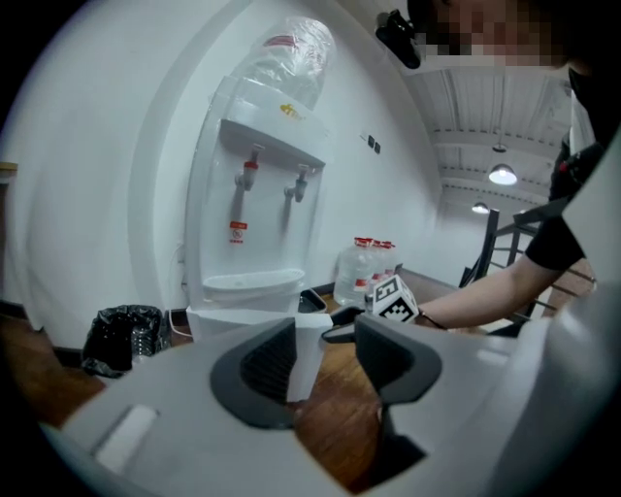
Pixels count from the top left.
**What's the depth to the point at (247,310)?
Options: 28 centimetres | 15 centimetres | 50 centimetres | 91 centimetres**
28 centimetres

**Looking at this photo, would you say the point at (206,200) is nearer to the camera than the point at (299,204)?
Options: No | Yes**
Yes

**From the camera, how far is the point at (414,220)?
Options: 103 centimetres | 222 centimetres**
222 centimetres

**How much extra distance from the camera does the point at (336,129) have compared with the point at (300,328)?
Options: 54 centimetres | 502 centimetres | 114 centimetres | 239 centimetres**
54 centimetres

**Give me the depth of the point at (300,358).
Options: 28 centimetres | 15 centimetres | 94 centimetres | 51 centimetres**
28 centimetres

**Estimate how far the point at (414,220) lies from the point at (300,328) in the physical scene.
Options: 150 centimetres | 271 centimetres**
271 centimetres

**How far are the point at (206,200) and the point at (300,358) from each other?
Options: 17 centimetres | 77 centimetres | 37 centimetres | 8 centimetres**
37 centimetres

